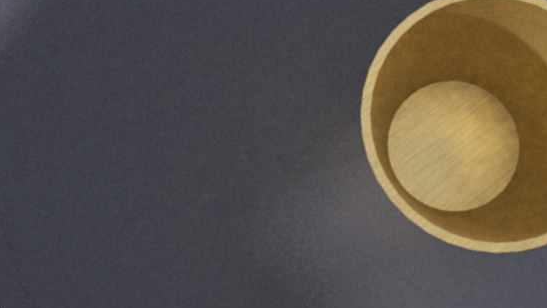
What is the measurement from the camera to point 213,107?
329mm

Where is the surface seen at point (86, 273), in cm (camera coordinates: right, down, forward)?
(-7.8, 5.0, 32.3)

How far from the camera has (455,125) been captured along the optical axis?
0.319m

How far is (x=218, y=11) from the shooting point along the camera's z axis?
0.334 metres

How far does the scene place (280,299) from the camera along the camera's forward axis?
0.318 meters

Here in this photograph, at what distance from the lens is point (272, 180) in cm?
32.4

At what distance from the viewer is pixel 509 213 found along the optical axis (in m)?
0.284

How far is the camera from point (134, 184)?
0.327 metres

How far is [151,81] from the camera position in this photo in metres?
0.332

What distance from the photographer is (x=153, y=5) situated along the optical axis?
1.101 feet
